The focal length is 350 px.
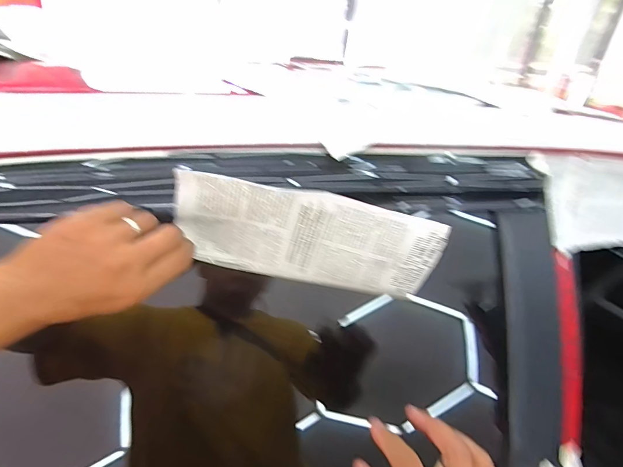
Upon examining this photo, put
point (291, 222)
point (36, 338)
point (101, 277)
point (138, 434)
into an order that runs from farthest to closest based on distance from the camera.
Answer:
1. point (138, 434)
2. point (36, 338)
3. point (291, 222)
4. point (101, 277)

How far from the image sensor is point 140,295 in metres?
0.286

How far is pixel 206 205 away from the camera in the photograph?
0.343 meters

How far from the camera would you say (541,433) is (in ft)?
1.624

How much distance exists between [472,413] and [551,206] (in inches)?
27.11

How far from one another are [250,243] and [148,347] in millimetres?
450

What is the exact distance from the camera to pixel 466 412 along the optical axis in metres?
0.935

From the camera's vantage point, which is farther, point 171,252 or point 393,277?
point 393,277

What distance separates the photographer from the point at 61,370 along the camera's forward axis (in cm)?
61.0

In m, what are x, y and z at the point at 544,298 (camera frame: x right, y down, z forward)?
(0.306, 0.086, 0.464)

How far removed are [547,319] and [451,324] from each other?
887 mm

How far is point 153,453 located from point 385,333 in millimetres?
926

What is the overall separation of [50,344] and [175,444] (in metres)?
0.302

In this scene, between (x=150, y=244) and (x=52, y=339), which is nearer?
(x=150, y=244)

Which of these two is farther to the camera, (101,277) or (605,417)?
(605,417)

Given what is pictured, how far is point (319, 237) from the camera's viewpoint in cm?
36.8

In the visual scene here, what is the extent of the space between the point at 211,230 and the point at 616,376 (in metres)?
1.488

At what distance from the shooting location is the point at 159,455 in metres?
0.673

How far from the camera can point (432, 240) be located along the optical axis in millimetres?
363

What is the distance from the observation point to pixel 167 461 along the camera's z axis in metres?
0.674

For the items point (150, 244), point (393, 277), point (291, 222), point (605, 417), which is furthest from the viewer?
point (605, 417)

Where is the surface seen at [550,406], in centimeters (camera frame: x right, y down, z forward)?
(32.8, 23.8, 48.7)

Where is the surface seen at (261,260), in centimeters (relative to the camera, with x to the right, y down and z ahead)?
(-5.6, 3.0, 38.8)
